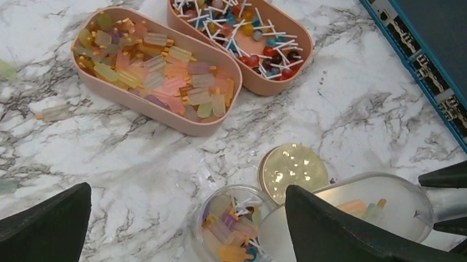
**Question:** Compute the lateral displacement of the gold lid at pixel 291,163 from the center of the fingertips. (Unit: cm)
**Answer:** I'd say 11.3 cm right.

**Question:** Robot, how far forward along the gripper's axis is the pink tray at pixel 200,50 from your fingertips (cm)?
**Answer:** 26.4 cm more.

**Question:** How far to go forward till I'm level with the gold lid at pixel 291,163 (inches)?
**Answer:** About 6.2 in.

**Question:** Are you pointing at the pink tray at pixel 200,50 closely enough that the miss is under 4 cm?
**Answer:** No.

